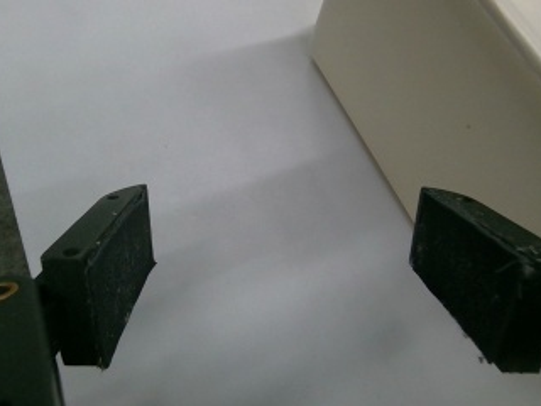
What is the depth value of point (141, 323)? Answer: 12.6 cm
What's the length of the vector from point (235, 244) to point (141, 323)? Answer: 4.5 cm
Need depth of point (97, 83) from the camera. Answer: 15.2 cm
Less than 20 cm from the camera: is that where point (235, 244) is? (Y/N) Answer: Y
